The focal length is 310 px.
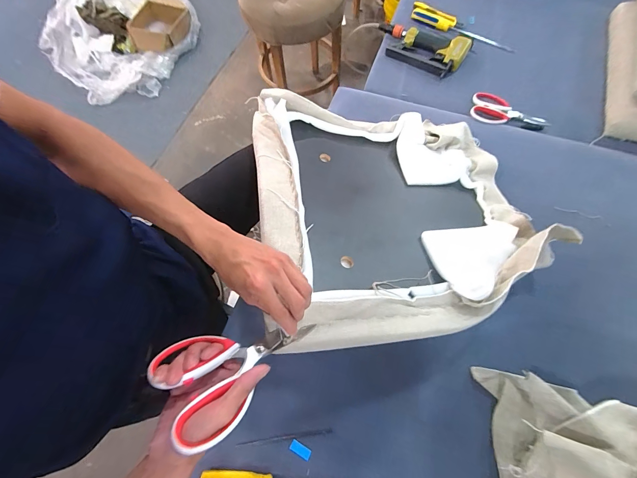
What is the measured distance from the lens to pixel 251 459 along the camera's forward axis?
51.5cm

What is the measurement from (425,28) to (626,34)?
483mm

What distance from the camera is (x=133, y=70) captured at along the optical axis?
1861 mm

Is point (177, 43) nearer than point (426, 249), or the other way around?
point (426, 249)

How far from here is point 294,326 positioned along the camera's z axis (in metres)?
0.353

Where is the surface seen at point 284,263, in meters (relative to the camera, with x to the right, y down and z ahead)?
(-0.039, 0.028, 0.352)

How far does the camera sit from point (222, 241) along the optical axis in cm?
37.0

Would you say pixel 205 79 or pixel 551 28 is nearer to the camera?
pixel 551 28

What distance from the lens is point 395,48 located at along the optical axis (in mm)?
858

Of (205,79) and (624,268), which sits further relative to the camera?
(205,79)

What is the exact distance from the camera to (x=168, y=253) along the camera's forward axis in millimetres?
468

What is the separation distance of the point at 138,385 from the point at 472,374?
521 mm

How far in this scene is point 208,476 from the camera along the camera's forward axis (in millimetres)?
494

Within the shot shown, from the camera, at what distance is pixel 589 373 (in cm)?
54.1

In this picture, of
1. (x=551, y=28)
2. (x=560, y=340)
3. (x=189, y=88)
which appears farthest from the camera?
(x=189, y=88)

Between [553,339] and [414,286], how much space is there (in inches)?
13.02

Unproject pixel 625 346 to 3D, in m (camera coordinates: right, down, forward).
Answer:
(0.549, 0.193, 0.553)

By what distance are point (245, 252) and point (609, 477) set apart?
0.485 m

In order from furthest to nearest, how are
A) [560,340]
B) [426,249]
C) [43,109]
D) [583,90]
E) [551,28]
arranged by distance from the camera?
1. [551,28]
2. [583,90]
3. [560,340]
4. [426,249]
5. [43,109]

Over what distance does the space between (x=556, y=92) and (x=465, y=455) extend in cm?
88.6

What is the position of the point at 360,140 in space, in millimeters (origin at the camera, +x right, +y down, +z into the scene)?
(86, -202, 633)

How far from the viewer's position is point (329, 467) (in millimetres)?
508

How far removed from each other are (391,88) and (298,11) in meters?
0.712
